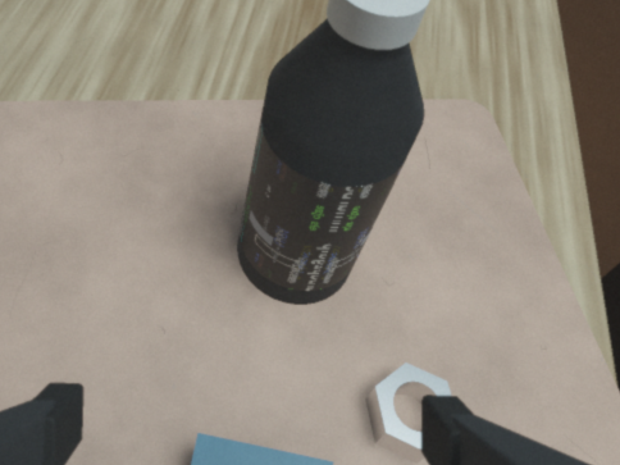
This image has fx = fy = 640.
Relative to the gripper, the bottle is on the right.
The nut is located 12.9 centimeters from the end effector's fingertips.
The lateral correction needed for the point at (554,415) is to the right.
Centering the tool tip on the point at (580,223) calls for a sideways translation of 18.2 centimeters to the right.
